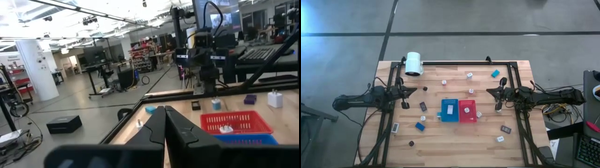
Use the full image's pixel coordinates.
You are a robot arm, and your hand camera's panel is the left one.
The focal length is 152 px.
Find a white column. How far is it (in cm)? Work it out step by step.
Pixel: (39, 70)
Endpoints: (26, 39), (49, 99)
Span in the image = sqrt((49 - 26)^2 + (99 - 39)^2) = 64 px
True span: about 190.3 cm
Distance = focal length * true span / span in the image = 152 * 190.3 / 64 = 452.0 cm
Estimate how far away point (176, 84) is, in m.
3.626
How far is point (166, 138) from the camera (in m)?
0.088
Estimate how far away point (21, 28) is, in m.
4.396
